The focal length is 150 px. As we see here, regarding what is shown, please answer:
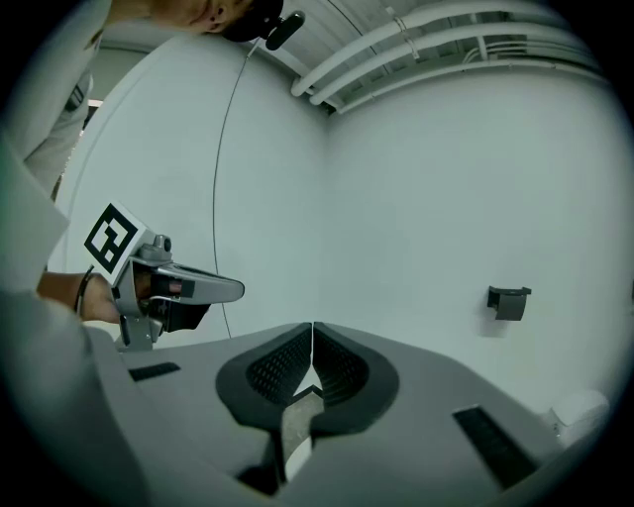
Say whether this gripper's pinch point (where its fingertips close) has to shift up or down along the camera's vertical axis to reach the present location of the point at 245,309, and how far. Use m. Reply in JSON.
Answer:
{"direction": "down", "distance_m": 0.276}

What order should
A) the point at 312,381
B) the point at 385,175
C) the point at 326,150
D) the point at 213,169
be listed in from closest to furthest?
the point at 213,169 → the point at 385,175 → the point at 312,381 → the point at 326,150

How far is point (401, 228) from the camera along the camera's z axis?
789 millimetres

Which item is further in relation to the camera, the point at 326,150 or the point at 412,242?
the point at 326,150

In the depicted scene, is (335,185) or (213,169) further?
(335,185)

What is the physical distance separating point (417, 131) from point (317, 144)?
2.773ft

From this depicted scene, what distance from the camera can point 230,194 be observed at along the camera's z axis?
693 mm

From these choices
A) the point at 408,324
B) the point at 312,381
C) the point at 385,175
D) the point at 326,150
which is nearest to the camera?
the point at 408,324

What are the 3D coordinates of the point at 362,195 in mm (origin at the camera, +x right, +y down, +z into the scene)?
(316, -380, 994)

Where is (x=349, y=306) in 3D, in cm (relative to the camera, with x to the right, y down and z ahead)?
(21.8, 38.7, 96.5)

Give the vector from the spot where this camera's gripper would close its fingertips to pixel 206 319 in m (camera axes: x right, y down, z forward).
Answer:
(-0.531, 0.288, 0.484)

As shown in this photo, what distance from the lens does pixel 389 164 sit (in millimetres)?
860

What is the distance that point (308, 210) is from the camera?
1116 millimetres

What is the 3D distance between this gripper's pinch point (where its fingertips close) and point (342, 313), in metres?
0.992

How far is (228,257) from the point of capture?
688mm

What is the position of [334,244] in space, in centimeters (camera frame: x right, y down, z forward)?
(13.0, -4.1, 111.7)

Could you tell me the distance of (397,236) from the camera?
801mm

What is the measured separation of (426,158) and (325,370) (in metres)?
1.085

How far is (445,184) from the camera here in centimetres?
62.3

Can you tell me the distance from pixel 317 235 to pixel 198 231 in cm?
81.4

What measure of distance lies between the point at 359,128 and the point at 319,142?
15.20 inches

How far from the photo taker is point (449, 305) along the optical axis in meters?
0.566

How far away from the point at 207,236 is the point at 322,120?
157.3 centimetres

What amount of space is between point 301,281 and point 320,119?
5.265ft

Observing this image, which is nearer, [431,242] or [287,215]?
[431,242]

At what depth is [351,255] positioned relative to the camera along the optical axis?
100.5cm

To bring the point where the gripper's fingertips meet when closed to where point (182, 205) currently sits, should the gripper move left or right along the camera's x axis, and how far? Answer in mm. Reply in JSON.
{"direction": "left", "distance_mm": 598}
